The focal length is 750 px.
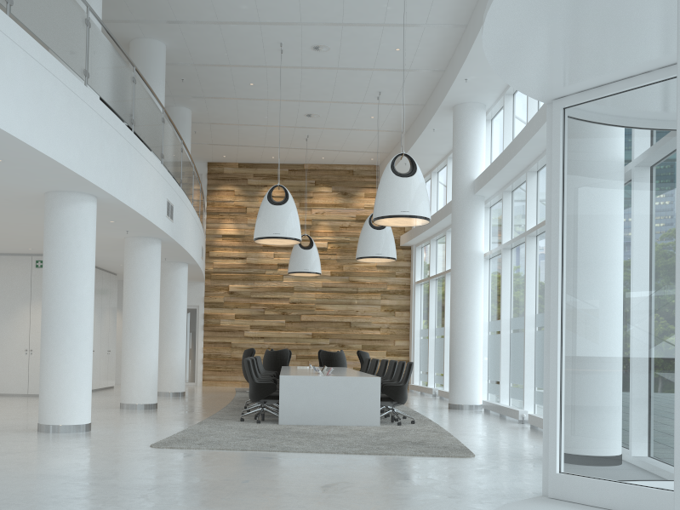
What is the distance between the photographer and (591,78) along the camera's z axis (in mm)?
5721

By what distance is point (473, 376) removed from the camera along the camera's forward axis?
14942 mm

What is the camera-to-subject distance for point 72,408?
30.8 feet

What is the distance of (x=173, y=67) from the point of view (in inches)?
606

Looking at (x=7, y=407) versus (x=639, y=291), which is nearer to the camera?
(x=639, y=291)

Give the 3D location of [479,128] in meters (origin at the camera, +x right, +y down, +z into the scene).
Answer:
(2.78, -2.50, 15.59)

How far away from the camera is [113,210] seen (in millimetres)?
11019

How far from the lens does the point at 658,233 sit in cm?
541

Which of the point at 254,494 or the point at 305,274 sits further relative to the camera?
the point at 305,274

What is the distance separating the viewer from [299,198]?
2284cm

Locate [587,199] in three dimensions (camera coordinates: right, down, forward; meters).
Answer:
(1.87, -0.41, 5.88)

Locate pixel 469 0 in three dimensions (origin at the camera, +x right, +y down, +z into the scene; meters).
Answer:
(2.03, -4.00, 12.51)

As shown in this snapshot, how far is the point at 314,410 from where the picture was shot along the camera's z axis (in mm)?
10975

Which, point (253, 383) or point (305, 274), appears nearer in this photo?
point (253, 383)

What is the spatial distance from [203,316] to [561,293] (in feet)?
57.1

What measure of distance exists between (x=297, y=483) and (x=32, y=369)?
11590 millimetres

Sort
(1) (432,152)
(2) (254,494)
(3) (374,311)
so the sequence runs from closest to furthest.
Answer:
1. (2) (254,494)
2. (1) (432,152)
3. (3) (374,311)

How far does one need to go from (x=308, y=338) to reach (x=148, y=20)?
11.4 meters

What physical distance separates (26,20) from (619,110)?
18.5 feet

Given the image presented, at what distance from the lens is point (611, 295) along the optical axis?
18.5 feet

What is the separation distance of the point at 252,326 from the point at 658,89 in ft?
58.2

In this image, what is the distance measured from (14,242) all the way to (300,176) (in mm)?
10101

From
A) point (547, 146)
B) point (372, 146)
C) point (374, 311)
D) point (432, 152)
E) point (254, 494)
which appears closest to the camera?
point (254, 494)
